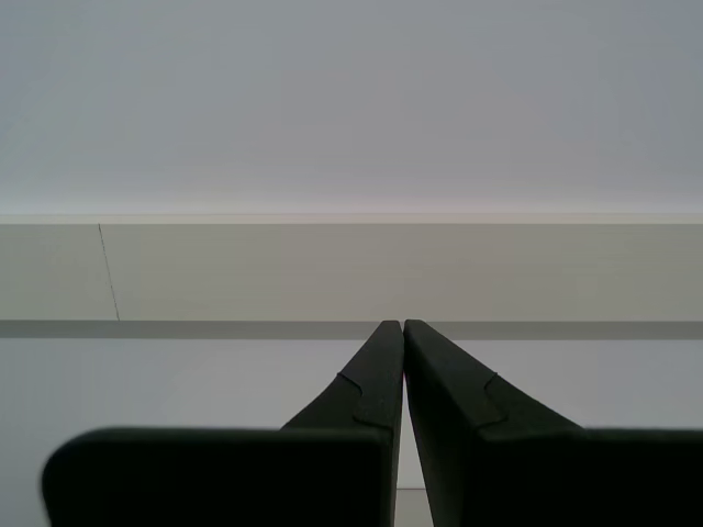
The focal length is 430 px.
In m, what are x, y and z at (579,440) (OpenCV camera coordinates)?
(0.019, 0.015, 0.035)

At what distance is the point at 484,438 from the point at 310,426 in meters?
0.022

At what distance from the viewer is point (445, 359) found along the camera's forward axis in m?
0.079

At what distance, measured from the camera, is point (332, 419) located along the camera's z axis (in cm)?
5.7

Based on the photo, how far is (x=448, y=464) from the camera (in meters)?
0.067

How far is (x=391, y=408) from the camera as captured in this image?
6.1cm

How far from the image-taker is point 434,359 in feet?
0.258

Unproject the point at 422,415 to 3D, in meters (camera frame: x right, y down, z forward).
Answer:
(0.013, 0.029, 0.082)

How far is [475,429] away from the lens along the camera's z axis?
0.187ft

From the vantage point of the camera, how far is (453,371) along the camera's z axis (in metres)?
0.073

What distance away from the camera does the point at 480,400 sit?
0.208 ft

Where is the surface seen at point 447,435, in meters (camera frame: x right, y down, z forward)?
(0.015, 0.027, 0.068)

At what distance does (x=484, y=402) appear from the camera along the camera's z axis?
0.207 feet
